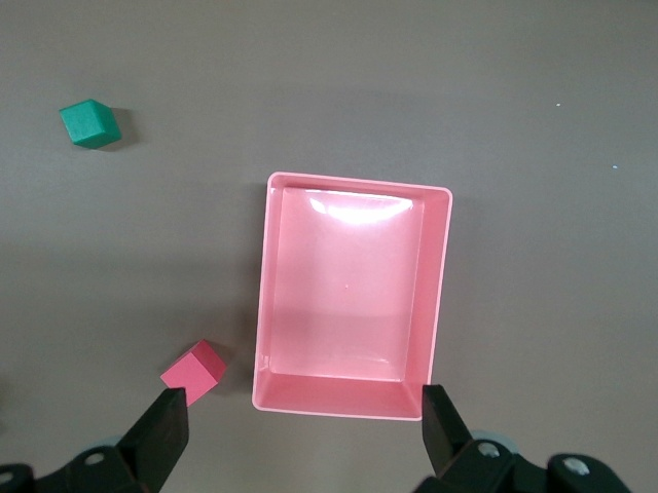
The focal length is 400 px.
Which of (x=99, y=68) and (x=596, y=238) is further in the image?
(x=596, y=238)

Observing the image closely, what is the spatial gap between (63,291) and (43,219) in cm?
11.4

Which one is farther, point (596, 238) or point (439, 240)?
point (596, 238)

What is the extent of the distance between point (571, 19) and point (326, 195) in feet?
1.477

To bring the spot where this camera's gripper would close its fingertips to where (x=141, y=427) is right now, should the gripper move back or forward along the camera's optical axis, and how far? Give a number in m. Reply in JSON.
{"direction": "back", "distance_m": 0.046}

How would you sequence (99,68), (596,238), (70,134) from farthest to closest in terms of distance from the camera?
(596,238), (99,68), (70,134)

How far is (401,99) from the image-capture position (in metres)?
0.595

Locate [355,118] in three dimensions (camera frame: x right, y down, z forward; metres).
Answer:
(0.036, -0.194, 0.596)

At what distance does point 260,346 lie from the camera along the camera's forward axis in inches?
21.91

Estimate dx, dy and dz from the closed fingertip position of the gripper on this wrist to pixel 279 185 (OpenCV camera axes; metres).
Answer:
(-0.063, -0.148, 0.399)

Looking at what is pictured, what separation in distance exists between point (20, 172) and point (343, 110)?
49.6cm

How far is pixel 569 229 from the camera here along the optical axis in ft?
2.036

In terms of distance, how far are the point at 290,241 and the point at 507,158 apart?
35.6 centimetres

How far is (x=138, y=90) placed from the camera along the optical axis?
585 millimetres

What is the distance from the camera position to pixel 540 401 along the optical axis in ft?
2.128

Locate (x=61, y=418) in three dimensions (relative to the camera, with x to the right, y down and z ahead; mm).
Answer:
(-435, 275, 634)

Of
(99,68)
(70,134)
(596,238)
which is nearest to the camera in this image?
(70,134)

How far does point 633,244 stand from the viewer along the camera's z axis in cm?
62.6

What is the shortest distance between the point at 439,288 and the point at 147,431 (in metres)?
0.463

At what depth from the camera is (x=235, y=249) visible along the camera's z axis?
612 millimetres

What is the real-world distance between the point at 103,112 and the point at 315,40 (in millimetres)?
320

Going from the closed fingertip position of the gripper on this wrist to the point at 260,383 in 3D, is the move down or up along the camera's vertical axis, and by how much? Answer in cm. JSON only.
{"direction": "down", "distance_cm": 13.7}

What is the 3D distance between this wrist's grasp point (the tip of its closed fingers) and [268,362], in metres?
0.483

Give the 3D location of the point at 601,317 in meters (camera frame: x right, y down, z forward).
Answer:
(0.437, 0.113, 0.637)

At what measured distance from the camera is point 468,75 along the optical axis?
23.36 inches

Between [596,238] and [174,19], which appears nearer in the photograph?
[174,19]

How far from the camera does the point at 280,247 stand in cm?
61.3
